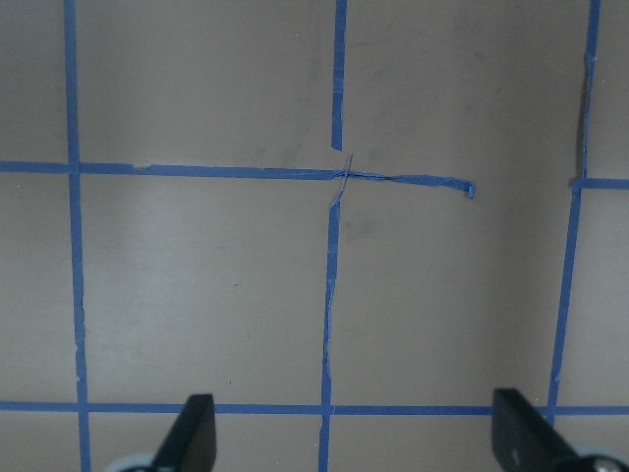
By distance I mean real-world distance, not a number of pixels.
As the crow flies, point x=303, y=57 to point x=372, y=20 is 7.2cm.
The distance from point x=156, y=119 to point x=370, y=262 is 24.1cm.
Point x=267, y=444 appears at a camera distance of 47.1cm.
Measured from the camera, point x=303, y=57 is 41.7cm away.
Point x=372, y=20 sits 41.4cm from the camera.
